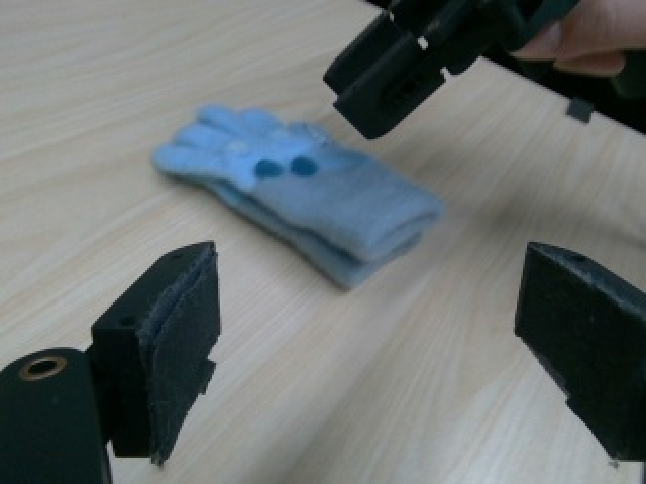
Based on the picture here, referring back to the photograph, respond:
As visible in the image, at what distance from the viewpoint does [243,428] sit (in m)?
0.144

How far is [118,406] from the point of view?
2.64 inches

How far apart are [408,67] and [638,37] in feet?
0.270

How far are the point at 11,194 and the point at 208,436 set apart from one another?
0.137 metres

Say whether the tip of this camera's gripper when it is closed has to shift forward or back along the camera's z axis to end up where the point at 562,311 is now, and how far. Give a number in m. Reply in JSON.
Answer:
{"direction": "back", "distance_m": 0.031}

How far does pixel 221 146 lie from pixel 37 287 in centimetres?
10.4

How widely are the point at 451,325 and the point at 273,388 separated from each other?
8.3 cm

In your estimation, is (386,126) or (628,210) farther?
(628,210)

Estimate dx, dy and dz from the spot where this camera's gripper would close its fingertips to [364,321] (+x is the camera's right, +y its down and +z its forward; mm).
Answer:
(6, 26, 69)

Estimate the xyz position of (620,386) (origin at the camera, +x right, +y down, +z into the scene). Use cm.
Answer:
(4.8, 2.3, 6.9)

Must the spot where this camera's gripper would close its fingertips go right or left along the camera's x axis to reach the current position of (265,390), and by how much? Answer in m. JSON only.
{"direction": "left", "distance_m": 0.032}

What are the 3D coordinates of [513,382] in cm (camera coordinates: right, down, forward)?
(7.8, 5.7, 17.7)

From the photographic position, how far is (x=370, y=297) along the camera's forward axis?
0.631ft

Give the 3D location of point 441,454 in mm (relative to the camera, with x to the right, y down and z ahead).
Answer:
(41, 74, 150)

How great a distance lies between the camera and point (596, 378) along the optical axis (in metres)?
0.074

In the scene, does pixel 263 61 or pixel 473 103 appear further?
pixel 473 103

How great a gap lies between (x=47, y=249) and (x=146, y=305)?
0.132 meters

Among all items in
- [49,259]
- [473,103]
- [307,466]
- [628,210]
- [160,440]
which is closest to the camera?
[160,440]

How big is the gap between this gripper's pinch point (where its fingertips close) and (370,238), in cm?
7.4

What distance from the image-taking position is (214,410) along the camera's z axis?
14.6cm

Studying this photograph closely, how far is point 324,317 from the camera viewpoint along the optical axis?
0.591ft

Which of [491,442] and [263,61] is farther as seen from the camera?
[263,61]

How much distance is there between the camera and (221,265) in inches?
7.38

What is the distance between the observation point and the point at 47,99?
9.34 inches

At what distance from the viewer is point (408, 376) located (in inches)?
6.66

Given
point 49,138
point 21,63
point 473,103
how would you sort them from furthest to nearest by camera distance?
1. point 473,103
2. point 21,63
3. point 49,138

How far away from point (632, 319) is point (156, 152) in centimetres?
20.9
